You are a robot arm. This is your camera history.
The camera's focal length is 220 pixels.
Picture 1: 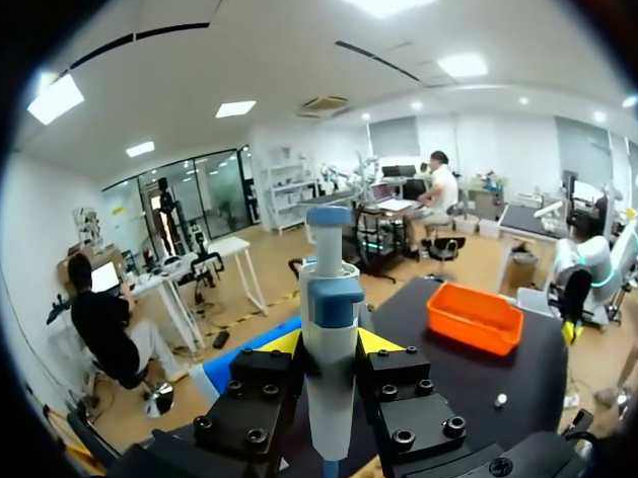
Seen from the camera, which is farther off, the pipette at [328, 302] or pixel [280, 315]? pixel [280, 315]
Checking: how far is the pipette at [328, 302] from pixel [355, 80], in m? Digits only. 3.55
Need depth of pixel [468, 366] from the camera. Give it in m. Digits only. 0.37
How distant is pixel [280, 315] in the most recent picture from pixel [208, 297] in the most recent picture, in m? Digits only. 1.16
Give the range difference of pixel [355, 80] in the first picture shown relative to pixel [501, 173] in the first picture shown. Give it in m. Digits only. -0.67
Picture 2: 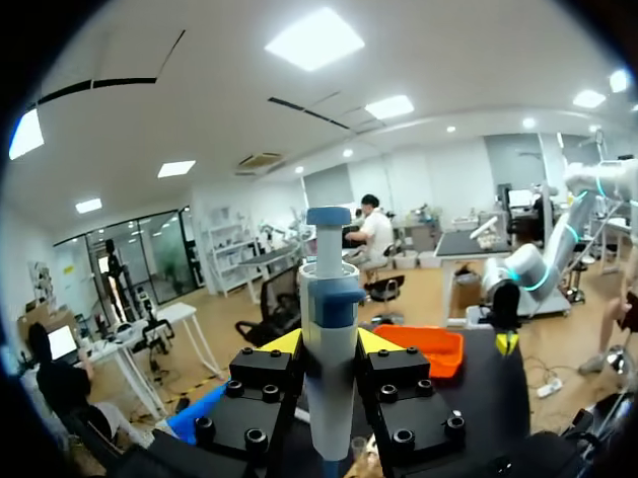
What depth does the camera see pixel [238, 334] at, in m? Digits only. 2.47
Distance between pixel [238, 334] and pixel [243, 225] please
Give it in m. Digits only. 3.08
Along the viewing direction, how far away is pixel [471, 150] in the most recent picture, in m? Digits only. 3.79
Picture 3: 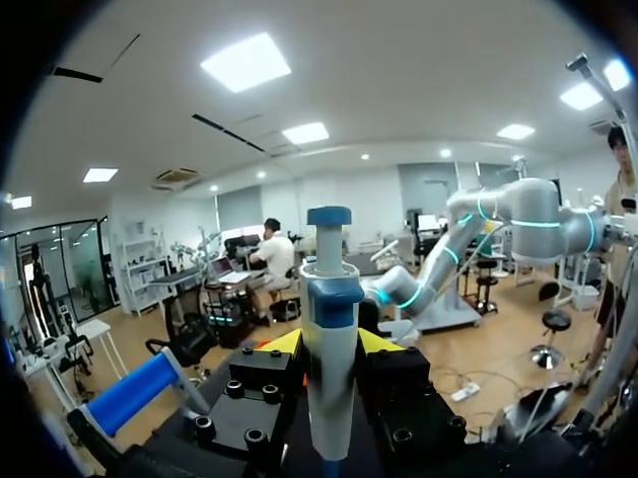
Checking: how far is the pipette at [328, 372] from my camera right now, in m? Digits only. 0.09
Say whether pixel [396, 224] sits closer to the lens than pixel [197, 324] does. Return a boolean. False
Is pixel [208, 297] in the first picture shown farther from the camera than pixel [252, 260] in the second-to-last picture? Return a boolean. False
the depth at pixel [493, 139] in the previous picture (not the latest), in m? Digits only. 3.40
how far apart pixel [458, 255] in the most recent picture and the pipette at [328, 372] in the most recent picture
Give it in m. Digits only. 0.72
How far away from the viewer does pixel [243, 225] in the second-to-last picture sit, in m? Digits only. 5.00
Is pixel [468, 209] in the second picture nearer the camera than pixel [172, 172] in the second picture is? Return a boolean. False
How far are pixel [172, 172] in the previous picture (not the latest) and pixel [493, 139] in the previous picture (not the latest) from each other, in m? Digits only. 6.72
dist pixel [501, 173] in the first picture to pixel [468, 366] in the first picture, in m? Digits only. 4.93
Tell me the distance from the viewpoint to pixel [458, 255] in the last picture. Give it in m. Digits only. 0.62
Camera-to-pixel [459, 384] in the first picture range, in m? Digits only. 0.33
